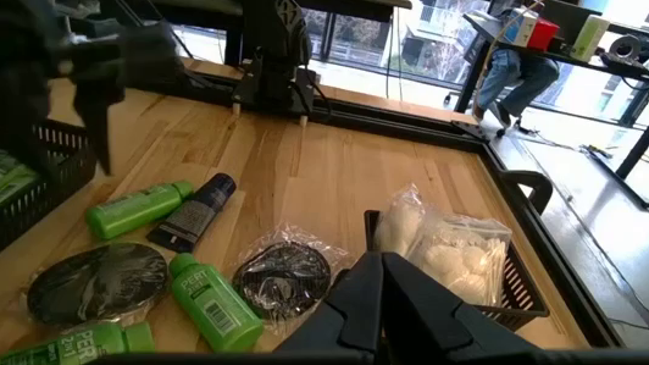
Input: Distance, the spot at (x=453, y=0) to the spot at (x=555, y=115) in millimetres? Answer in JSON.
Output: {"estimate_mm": 1379}
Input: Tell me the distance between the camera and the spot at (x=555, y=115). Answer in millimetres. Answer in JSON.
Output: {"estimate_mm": 3463}
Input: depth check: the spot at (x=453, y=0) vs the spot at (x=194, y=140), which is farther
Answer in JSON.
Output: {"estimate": "spot at (x=453, y=0)"}
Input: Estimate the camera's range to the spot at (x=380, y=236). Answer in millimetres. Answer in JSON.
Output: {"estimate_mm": 353}
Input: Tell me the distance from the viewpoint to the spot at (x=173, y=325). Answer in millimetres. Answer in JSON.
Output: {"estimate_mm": 311}
